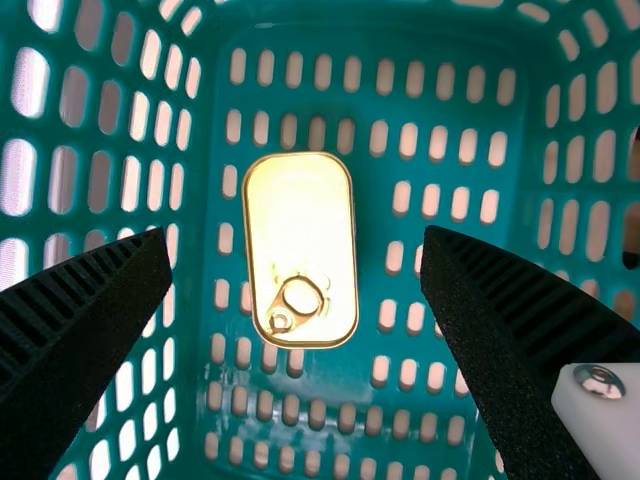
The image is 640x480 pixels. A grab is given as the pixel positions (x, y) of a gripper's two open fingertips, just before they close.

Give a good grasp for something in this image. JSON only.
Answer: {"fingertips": [[239, 248], [375, 243]]}

